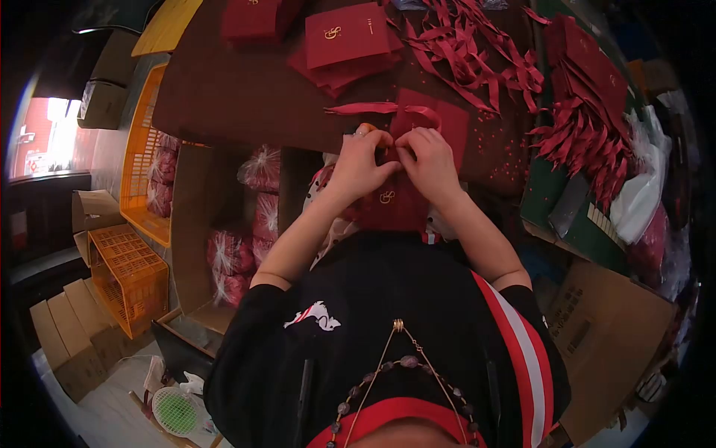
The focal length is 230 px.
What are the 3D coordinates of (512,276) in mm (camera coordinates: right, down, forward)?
(250, 84, 301)

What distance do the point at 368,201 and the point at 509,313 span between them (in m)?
0.333

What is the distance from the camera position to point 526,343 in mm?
158

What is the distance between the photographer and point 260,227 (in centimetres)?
68.2

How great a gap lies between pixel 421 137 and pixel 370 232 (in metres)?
0.224

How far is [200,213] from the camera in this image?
715 millimetres

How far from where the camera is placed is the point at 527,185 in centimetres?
35.8

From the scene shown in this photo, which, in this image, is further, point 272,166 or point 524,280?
point 272,166

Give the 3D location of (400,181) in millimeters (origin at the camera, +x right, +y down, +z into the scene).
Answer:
(85, -87, 450)

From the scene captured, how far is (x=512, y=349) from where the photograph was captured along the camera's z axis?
0.161m

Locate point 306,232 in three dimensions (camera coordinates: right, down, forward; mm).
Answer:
(-73, 10, 323)

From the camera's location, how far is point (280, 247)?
34.3 centimetres

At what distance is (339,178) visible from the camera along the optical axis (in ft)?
1.054

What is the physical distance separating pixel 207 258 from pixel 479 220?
0.869 metres

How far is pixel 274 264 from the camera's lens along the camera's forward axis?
13.65 inches

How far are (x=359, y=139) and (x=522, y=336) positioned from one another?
331 mm

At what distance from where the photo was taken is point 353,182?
31.9 centimetres

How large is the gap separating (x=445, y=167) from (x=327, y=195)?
0.567 feet

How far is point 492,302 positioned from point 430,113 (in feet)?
0.991
